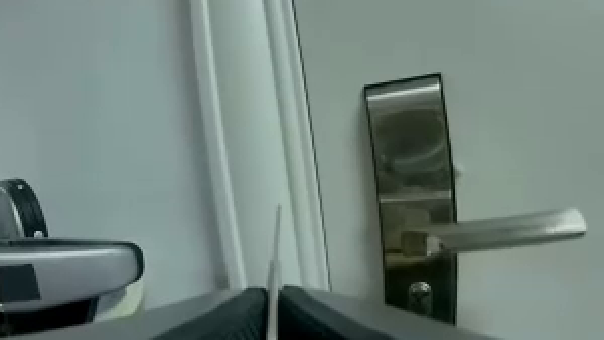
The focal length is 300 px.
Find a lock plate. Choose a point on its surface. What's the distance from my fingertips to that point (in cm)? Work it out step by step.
Where the fingertips would meet: pixel (253, 281), depth ≈ 10.7 cm
Lock plate: pixel (407, 165), depth ≈ 25.3 cm
Forward = object depth − fingertip depth = 25.3 − 10.7 = 14.6 cm
Right of the fingertips ≈ 12.6 cm
Down from the fingertips ≈ -2.9 cm
Total distance = √(forward² + right² + down²) = √(14.6² + 12.6² + (-2.9)²) = 19.5 cm
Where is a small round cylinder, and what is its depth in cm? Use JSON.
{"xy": [421, 296], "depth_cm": 25.0}
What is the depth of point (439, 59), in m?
0.24
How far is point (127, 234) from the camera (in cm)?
44.8
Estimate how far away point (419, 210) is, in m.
0.25
